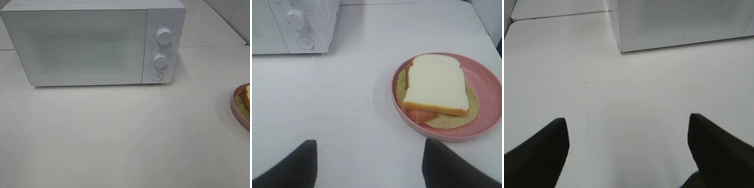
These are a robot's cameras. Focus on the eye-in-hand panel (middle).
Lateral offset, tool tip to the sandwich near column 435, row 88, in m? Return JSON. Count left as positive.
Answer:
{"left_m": -0.121}
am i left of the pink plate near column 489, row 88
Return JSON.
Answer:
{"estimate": true}
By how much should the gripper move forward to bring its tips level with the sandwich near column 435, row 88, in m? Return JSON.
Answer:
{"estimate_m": 0.266}
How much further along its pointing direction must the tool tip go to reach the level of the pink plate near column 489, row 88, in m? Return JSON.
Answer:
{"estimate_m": 0.307}
